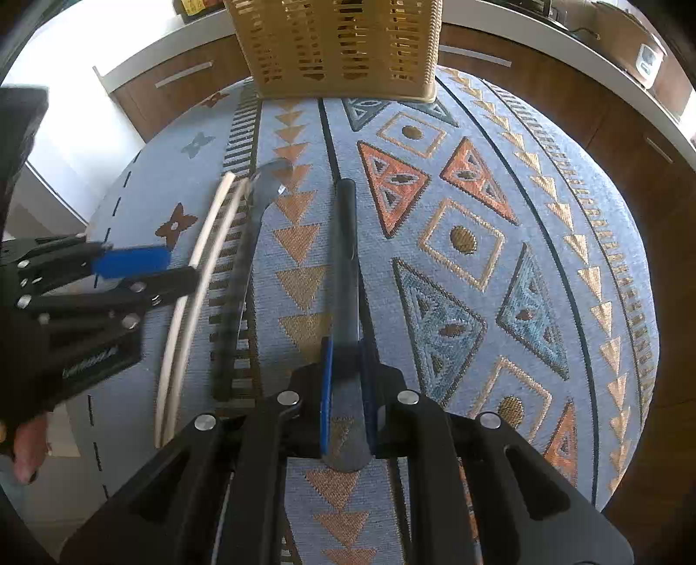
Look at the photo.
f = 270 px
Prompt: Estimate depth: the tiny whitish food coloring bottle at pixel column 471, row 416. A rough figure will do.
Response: The camera can't see the tiny whitish food coloring bottle from here.

